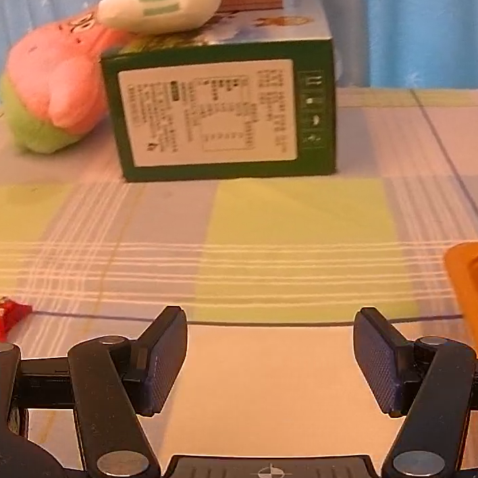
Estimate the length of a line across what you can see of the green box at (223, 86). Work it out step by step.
Physical span ≈ 20.2 cm
Opposite edges: (107, 91), (334, 82)
Span in the image = √((334 − 107)² + (91 − 82)²) = 227 px
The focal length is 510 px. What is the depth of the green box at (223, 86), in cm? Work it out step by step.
Depth = focal length × physical span ÷ span in the image = 510 × 20.2 ÷ 227 = 45.4 cm
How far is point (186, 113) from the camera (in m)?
0.443
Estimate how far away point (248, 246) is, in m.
0.386
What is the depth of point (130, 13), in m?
0.415
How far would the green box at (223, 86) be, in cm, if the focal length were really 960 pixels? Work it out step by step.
Depth = focal length × physical span ÷ span in the image = 960 × 20.2 ÷ 227 = 85.4 cm
